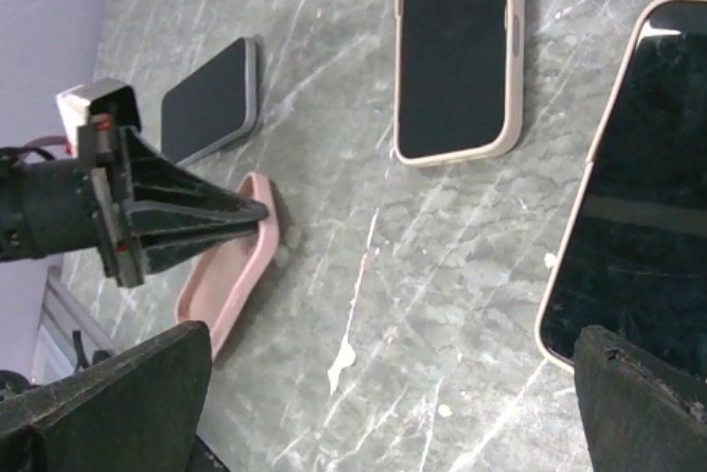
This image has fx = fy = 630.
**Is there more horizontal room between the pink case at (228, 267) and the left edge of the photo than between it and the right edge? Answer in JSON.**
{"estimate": "no"}

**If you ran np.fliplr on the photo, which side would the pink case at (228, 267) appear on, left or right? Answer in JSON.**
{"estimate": "right"}

